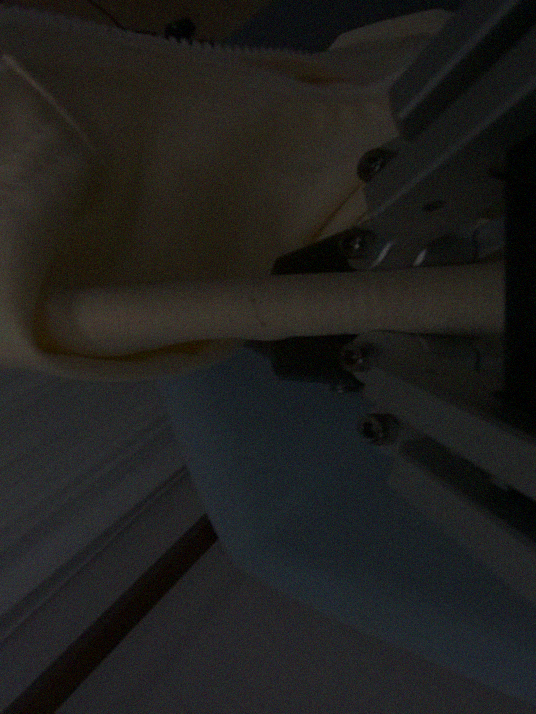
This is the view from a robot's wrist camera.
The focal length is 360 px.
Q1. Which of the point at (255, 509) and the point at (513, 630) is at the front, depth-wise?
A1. point at (513, 630)

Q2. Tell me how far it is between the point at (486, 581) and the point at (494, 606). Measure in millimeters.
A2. 26

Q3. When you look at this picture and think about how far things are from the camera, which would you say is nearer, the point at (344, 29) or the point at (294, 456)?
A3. point at (344, 29)

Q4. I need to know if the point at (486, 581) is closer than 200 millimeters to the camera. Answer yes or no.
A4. no

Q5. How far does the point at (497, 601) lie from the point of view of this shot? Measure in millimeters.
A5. 419

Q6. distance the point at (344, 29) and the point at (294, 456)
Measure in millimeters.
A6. 621

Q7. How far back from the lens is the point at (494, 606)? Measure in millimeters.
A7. 417

